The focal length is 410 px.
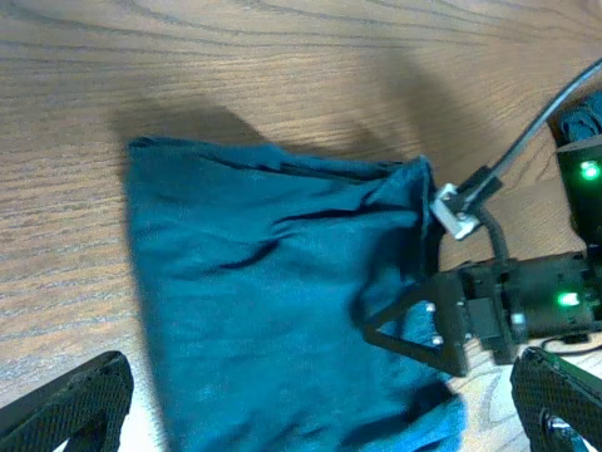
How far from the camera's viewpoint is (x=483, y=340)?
25.3cm

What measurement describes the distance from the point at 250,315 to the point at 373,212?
0.452 feet

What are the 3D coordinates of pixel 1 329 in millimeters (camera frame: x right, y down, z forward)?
(-179, 62, 251)

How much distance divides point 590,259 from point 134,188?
302 mm

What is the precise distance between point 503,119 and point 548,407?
50.9cm

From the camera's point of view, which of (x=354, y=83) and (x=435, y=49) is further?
(x=435, y=49)

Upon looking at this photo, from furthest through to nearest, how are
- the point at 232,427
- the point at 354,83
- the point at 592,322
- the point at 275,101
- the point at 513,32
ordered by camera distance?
the point at 513,32 > the point at 354,83 > the point at 275,101 > the point at 232,427 > the point at 592,322

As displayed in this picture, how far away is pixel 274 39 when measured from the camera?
372mm

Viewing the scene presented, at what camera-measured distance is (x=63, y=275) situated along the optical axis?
0.885 feet

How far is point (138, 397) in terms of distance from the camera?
0.909 feet

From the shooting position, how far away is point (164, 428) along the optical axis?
28.0 centimetres

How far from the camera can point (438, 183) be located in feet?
1.430

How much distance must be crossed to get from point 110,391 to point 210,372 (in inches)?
8.41

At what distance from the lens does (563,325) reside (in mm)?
246

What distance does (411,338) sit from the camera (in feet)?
1.091

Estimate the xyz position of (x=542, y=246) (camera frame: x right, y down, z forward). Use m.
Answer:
(0.308, 0.026, 0.501)

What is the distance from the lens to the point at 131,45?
1.028 feet

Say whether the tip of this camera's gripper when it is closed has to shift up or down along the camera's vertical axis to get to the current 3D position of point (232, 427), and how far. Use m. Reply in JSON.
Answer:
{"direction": "down", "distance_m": 0.109}

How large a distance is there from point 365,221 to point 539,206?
11.88 inches

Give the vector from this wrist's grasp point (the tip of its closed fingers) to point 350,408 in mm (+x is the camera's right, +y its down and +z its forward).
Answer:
(36, 113, 230)

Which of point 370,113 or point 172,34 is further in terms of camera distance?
point 370,113

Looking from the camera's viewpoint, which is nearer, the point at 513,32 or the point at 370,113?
the point at 370,113

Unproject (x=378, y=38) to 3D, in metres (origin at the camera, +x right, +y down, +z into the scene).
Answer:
(0.083, -0.201, 0.431)

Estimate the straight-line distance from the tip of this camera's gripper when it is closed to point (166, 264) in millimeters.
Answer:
220

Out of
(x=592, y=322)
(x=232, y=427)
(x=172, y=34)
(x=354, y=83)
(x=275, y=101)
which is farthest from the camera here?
(x=354, y=83)

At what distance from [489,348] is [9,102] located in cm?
34.8

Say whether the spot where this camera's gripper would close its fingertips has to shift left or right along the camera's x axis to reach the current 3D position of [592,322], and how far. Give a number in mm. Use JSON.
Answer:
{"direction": "right", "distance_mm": 175}
